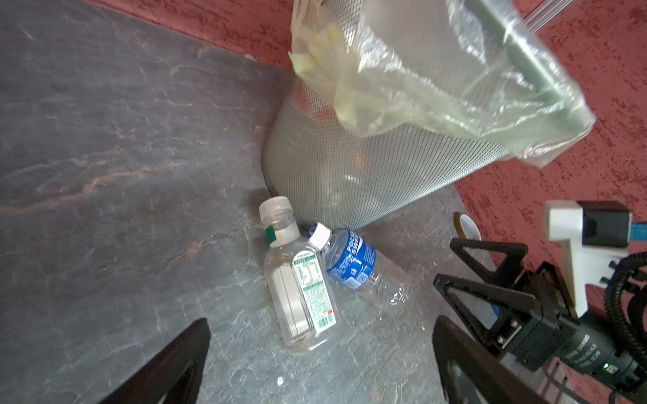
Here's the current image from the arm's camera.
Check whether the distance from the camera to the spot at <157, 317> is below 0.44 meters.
Yes.
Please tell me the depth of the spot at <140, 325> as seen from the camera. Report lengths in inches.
8.0 inches.
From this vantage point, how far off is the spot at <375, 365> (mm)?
308 millimeters or so.
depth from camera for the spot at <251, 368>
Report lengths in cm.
Its depth is about 23.4 centimeters.
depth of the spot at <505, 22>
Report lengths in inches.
Approximately 4.5 inches.
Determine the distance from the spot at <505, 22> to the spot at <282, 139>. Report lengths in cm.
Best guess: 22.9 centimeters.
